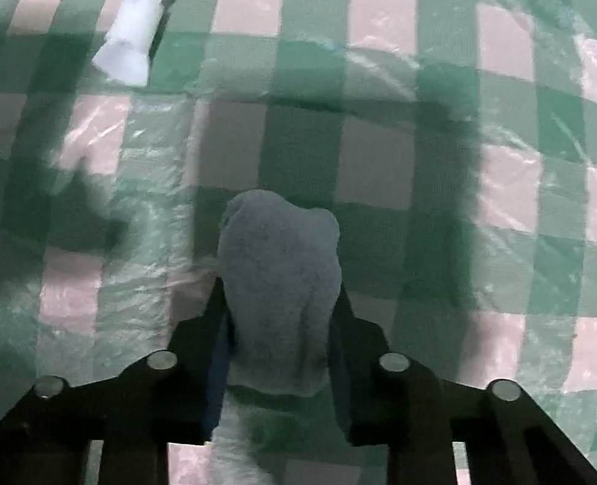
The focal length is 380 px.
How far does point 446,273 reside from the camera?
13.7 centimetres

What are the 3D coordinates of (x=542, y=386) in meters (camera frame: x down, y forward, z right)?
(0.066, 0.130, 0.106)

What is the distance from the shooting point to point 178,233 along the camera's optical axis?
0.14m

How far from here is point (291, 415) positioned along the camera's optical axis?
135 millimetres

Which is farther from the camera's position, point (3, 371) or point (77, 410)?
point (3, 371)

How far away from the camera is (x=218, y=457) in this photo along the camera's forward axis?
5.22 inches

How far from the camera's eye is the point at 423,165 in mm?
138

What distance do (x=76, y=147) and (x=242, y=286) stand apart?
3.95 inches

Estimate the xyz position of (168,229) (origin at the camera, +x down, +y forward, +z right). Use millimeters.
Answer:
(-4, 140, -50)

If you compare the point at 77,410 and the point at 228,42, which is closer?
the point at 77,410

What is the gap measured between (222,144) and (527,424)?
135mm

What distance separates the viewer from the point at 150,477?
5.1 cm

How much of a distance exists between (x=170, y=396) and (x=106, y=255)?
88mm

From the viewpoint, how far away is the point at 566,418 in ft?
0.42

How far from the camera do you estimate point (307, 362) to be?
4.37 inches

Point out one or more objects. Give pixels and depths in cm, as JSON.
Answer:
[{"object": "green-and-white checked table", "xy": [478, 108], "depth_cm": 13.6}]

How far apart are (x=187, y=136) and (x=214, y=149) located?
0.01m
